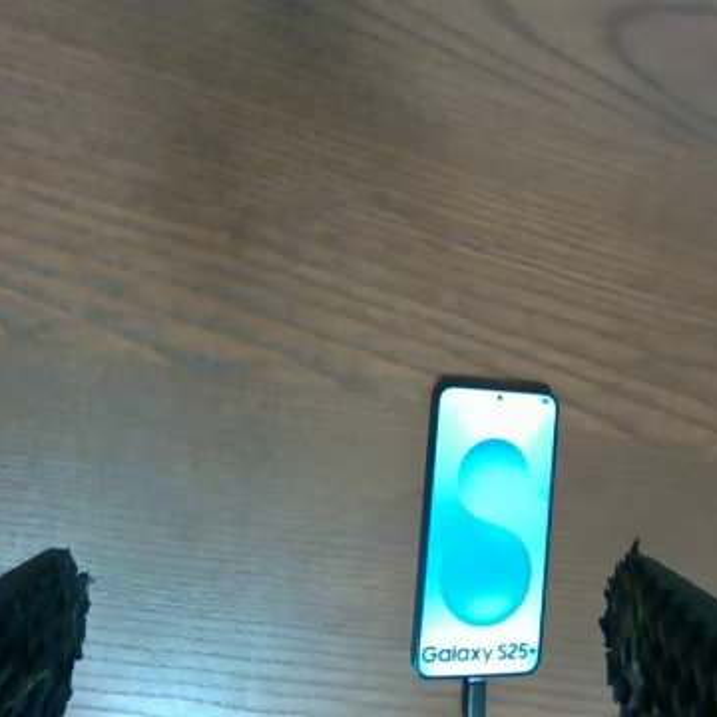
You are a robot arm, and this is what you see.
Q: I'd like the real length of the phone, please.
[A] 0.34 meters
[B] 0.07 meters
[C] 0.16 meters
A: C
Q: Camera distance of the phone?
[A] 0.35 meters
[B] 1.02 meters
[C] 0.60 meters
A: A
